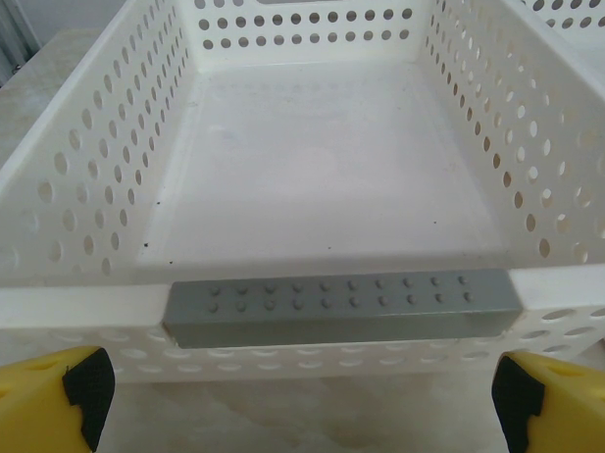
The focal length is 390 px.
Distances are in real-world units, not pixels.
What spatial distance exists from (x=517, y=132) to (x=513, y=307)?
0.133m

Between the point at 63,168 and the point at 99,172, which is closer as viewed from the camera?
the point at 63,168

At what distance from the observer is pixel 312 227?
207mm

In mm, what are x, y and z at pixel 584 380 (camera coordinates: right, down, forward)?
(55, 30, 75)

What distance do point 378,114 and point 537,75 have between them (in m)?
0.115

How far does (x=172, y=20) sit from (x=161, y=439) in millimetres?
272

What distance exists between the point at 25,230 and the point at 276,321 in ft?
0.312

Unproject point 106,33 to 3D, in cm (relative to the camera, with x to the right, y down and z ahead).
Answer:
(-9.8, -9.7, 19.0)

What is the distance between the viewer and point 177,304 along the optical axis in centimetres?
8.8

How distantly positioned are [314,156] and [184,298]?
0.568 ft

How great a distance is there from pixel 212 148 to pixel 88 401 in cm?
19.5

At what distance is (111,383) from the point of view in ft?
0.313

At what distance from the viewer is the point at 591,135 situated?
0.462 feet

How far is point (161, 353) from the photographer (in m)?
0.111

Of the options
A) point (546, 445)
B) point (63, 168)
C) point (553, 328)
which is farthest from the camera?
point (63, 168)

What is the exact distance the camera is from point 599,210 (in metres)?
0.137

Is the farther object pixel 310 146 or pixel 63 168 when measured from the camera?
pixel 310 146

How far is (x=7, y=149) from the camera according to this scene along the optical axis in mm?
271

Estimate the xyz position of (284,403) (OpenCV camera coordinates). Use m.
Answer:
(-0.007, 0.070, 0.151)

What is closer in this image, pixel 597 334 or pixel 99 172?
pixel 597 334

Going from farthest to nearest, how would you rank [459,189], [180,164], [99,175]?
1. [180,164]
2. [459,189]
3. [99,175]

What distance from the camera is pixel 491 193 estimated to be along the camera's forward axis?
21.0 cm

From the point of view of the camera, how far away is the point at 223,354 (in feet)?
0.385
